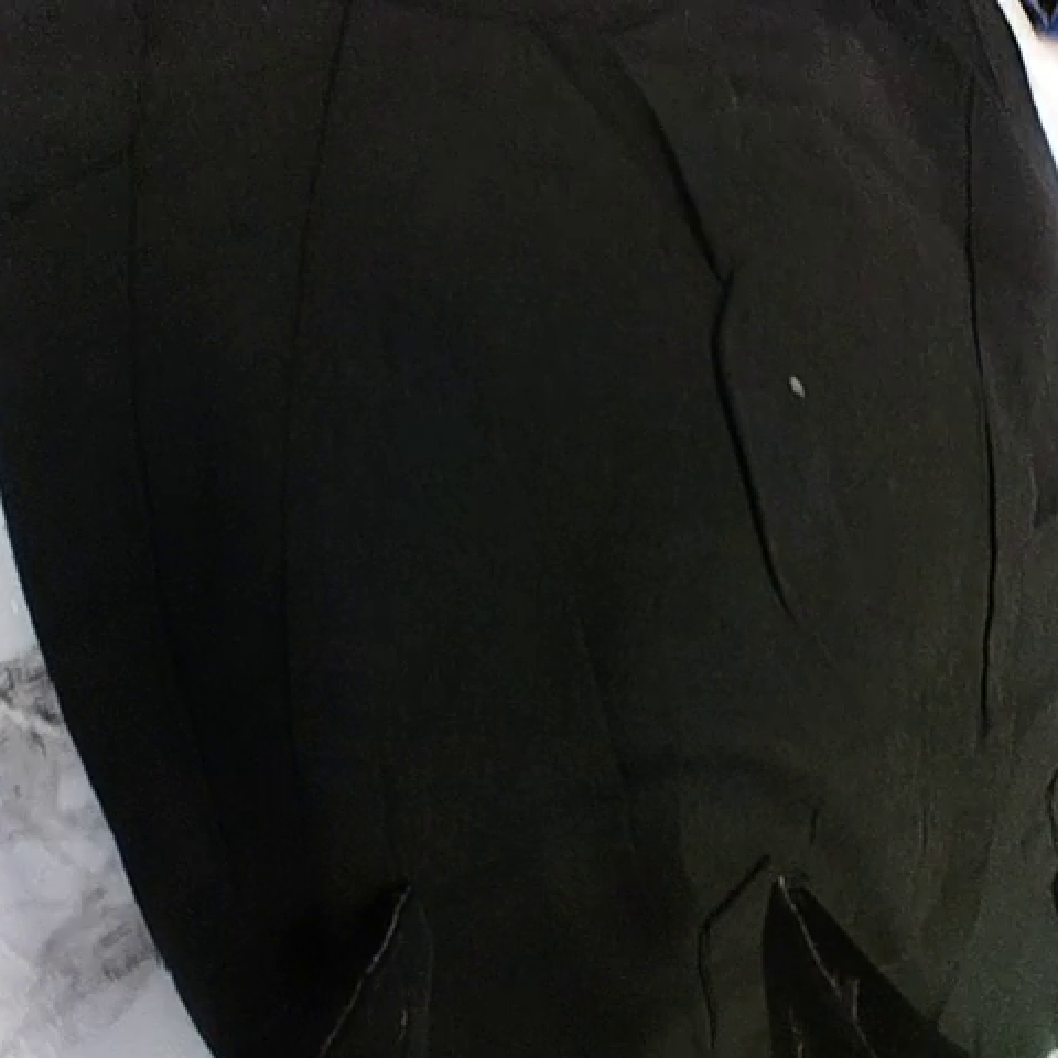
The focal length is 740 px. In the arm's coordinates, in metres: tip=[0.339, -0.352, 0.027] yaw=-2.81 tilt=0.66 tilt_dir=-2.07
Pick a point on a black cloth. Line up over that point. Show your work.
Black cloth: at (563, 468)
Going straight down, the gripper lands at: (553, 894)
Error right in the picture ≈ 0.004 m
Error up in the picture ≈ 0.063 m
Picture right, in the arm's axes = (cos(yaw), sin(yaw)) = (cos(-2.81), sin(-2.81)) = (-0.946, -0.326)
Picture up, in the arm's axes = (-sin(yaw), cos(yaw)) = (0.326, -0.946)
Move = error right · picture right + error up · picture up = 0.004 · (-0.946, -0.326) + 0.063 · (0.326, -0.946) = (0.017, -0.061) m
Goal = tip + move = (0.339, -0.352) + (0.017, -0.061) = (0.356, -0.413) m
Length of the move = √(0.017² + (-0.061)²) = 0.063 m
Lined up to begin with (within 0.02 m)? 0.063 ≥ 0.02, so no
